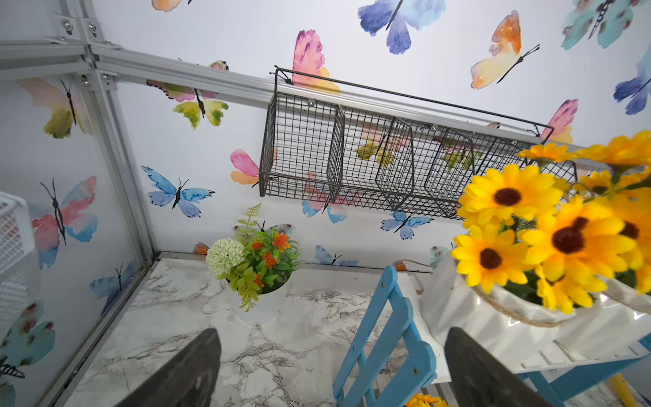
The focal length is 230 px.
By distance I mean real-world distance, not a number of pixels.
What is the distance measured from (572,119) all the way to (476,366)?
675mm

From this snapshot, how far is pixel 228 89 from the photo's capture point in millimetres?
381

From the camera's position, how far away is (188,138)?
44.8cm

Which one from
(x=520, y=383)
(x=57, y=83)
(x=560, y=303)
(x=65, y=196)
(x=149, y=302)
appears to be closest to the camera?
(x=520, y=383)

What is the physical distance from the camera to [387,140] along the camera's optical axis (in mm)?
470

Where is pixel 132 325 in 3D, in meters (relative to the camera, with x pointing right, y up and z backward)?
(-0.365, -0.205, -0.423)

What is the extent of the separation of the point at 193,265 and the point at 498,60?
758 millimetres

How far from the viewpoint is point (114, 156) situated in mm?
427

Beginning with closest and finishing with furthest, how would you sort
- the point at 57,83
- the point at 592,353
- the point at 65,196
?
the point at 592,353 → the point at 57,83 → the point at 65,196

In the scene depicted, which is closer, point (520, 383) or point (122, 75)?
point (520, 383)

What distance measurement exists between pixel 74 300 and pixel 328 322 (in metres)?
0.47

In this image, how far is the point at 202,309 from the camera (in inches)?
18.47

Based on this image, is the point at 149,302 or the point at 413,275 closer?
the point at 413,275

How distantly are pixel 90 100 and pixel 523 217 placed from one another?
58.6 cm

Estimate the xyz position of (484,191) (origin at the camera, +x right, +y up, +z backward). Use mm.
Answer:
(85, 8, -125)

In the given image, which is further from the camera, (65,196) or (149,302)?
(149,302)

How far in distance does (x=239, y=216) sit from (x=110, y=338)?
0.30 metres

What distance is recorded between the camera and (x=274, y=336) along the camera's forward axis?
1.489 feet

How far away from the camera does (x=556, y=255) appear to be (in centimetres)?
10.8

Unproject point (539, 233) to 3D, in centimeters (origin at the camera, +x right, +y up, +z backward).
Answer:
(10.1, -1.2, -10.9)

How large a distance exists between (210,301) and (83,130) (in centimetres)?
36.4

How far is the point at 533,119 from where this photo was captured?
0.49 m

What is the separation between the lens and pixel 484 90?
0.45 meters
